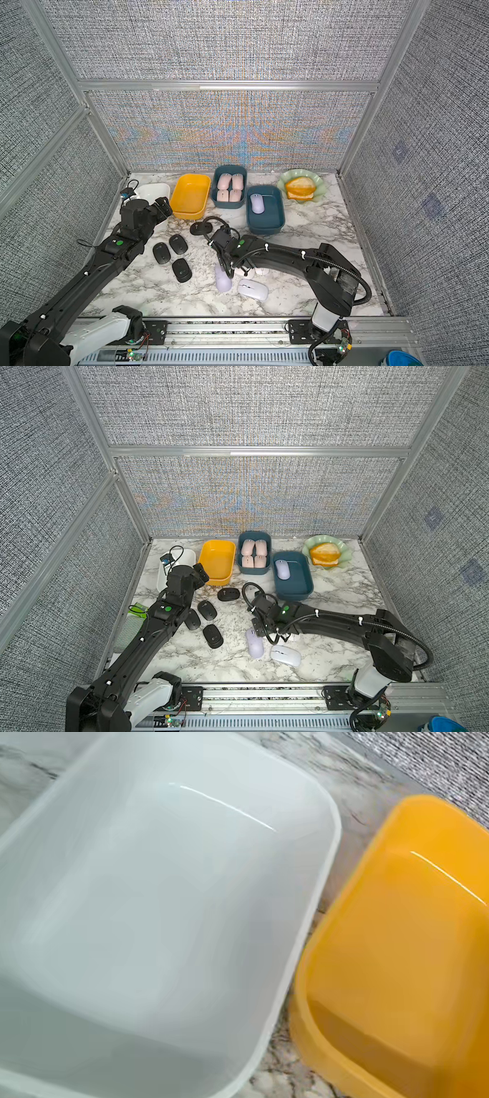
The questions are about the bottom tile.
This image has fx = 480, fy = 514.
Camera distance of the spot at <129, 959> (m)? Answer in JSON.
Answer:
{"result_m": 0.342}
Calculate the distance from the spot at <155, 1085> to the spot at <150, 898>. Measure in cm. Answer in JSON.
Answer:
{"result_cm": 11.6}
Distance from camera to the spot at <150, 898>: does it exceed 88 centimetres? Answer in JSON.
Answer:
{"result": false}
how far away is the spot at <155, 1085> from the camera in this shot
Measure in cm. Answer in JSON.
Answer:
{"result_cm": 31.1}
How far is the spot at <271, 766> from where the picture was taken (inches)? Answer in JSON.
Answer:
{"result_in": 14.6}
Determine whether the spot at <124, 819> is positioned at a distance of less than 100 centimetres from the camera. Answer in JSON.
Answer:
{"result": true}
